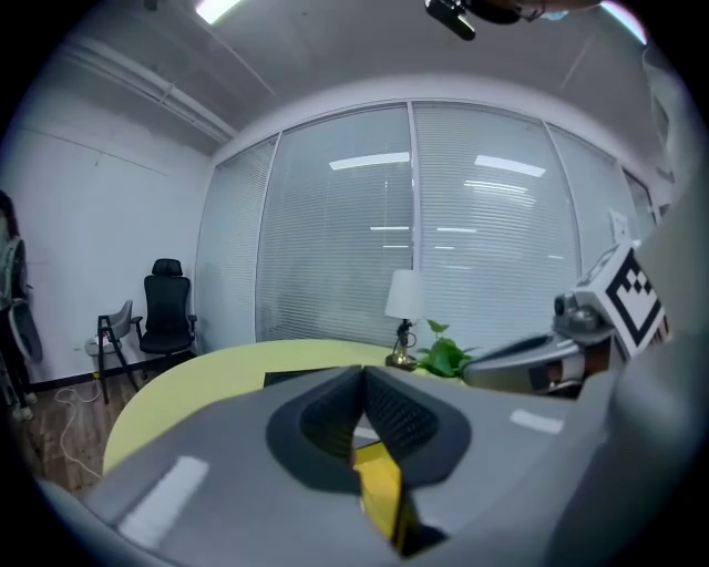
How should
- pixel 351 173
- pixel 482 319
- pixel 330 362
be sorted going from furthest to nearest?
pixel 351 173 → pixel 482 319 → pixel 330 362

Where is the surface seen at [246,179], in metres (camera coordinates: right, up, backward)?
(-1.009, 0.944, -1.222)

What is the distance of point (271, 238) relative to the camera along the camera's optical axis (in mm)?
1102

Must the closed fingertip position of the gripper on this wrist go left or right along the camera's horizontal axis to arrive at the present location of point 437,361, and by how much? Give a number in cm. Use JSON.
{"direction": "right", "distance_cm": 17.2}

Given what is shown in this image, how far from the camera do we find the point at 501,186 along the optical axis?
0.70 meters

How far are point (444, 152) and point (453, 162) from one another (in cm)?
8.9

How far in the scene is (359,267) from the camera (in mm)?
926

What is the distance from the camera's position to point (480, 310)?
740 mm

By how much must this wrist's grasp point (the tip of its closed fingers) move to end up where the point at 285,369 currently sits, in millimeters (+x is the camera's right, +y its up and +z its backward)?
(-264, -256, -421)

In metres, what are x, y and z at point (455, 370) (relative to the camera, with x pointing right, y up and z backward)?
(0.245, -0.217, -0.351)

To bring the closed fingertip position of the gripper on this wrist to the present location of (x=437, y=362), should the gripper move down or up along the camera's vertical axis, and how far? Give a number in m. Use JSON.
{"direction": "down", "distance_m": 0.126}

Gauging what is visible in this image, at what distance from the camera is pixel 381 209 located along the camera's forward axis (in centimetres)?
89.7

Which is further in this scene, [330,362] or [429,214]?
[429,214]

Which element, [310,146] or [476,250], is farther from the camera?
[310,146]

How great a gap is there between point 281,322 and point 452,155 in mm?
1524

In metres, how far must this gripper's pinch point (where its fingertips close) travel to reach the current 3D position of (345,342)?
0.81

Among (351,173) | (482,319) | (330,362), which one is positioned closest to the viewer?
(330,362)

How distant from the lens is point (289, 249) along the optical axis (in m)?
1.06

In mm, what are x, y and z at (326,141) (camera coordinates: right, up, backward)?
(-227, 1051, -1008)

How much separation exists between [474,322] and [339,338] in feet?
2.45

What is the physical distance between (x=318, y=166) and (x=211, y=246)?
130.3 cm

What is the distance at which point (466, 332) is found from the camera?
29.78 inches

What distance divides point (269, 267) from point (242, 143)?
1544 millimetres

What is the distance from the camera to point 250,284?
3.747 ft

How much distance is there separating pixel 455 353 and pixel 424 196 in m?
0.81

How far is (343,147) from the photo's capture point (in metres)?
0.97

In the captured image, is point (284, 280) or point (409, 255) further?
point (284, 280)
